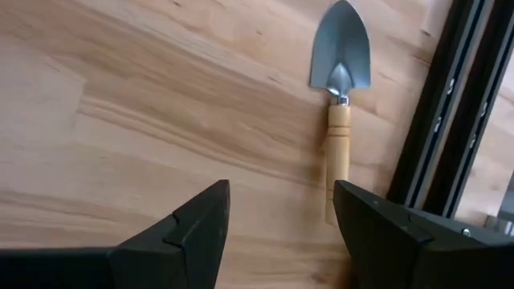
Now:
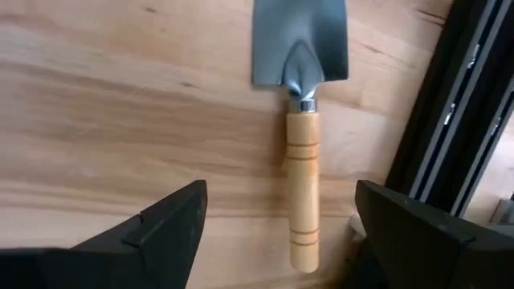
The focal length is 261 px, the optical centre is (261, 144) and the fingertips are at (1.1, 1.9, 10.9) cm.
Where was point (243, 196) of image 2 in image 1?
[293, 163]
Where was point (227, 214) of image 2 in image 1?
[281, 177]
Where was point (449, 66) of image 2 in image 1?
[435, 92]
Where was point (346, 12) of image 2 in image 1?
[369, 47]
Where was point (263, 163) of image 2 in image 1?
[310, 141]
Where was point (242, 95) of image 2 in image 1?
[302, 91]
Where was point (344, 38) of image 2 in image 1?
[368, 61]
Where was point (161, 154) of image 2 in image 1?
[249, 122]
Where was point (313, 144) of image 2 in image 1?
[346, 126]
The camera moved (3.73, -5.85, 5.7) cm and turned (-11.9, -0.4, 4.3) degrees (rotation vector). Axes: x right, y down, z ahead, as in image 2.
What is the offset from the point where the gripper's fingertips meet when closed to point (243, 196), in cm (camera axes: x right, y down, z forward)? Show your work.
In image 1: (293, 163)
Lens distortion: small
Corrected for the turn = (293, 163) rotated by (11.9, 0.4, -4.3) degrees = (294, 106)
Shift in y = 106 − 196 = -90 px
Pixels from centre = 106 − 144 = -38 px
Depth = (focal length × move down − pixels from centre × move ahead) ÷ shift = (261 × (-5.85) − (-38) × 5.7) ÷ (-90) = (-1526.85 − (-216.6)) ÷ (-90) = -1310.25 ÷ (-90) = 14.6 cm
Right of the camera = (x − centre x) × depth ÷ focal length = (243 − 261) × 14.6 ÷ 261 = -1.0 cm
Down from the camera = (y − centre y) × depth ÷ focal length = (196 − 144) × 14.6 ÷ 261 = 2.9 cm
Offset = (right, down, depth) − fingertips = (-1.0, 2.9, 14.6) − (1.1, 1.9, 10.9) = (-2.1, 1.0, 3.7) cm
Between the fingers? no
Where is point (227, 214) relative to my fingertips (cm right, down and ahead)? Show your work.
In image 1: (281, 177)
Lens distortion: small
Corrected for the turn = (281, 177) rotated by (11.9, 0.4, -4.3) degrees = (283, 121)
Shift in y = 121 − 214 = -93 px
Pixels from centre = 121 − 144 = -23 px
Depth = (focal length × move down − pixels from centre × move ahead) ÷ shift = (261 × (-5.85) − (-23) × 5.7) ÷ (-93) = (-1526.85 − (-131.1)) ÷ (-93) = -1395.75 ÷ (-93) = 15.0 cm
Right of the camera = (x − centre x) × depth ÷ focal length = (227 − 261) × 15.0 ÷ 261 = -2.0 cm
Down from the camera = (y − centre y) × depth ÷ focal length = (214 − 144) × 15.0 ÷ 261 = 4.0 cm
Offset = (right, down, depth) − fingertips = (-2.0, 4.0, 15.0) − (1.1, 1.9, 10.9) = (-3.1, 2.1, 4.1) cm
Between the fingers? no
